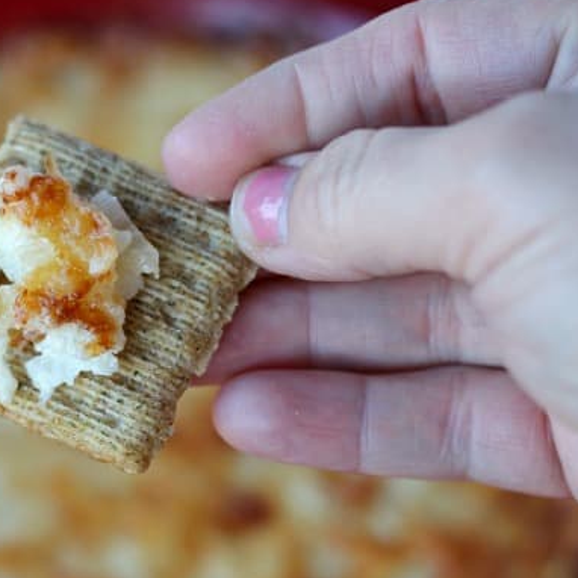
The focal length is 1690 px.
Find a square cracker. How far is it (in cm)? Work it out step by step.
Position in the image: (150, 316)
Opposite edges: (123, 159), (126, 471)
Size in the image = sqrt((126 - 123)^2 + (471 - 159)^2) = 312 px
Physical size: about 5.0 cm
Depth = focal length * physical size / size in the image = 1690 * 5.0 / 312 = 27.1 cm
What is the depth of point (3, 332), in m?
0.265
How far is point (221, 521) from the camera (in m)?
0.333
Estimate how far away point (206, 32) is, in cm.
37.0
